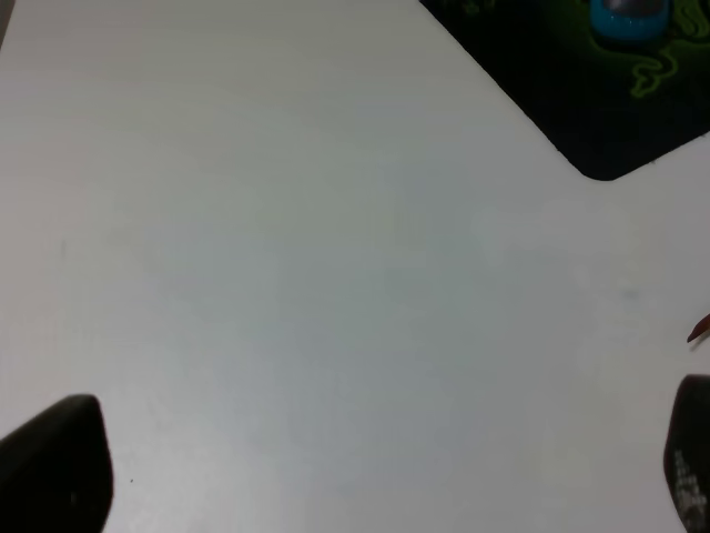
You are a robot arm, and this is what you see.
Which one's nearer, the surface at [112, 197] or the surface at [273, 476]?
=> the surface at [273, 476]
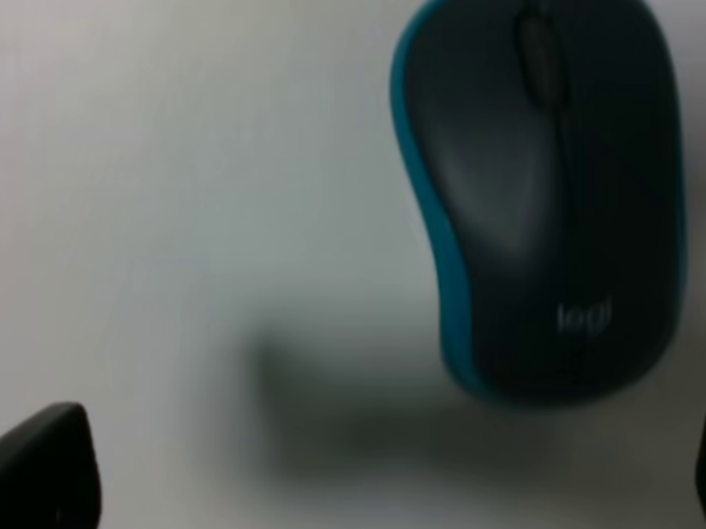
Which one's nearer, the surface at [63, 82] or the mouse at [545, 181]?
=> the mouse at [545, 181]
